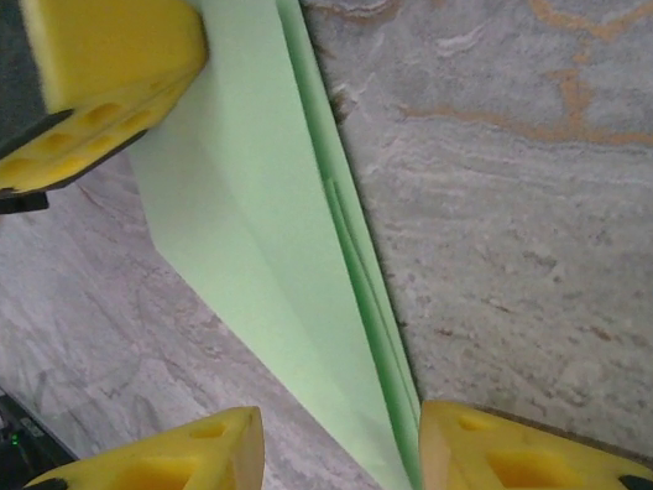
How much more distant from the viewpoint is pixel (255, 27) than pixel (455, 178)? Round it. Spell it out.
two centimetres
Pixel (212, 131) to pixel (567, 446), how far? Round it. Spell it out.
eleven centimetres
Estimate the distance that separates pixel (255, 27) and pixel (108, 350). Round it. Spell it out.
nineteen centimetres
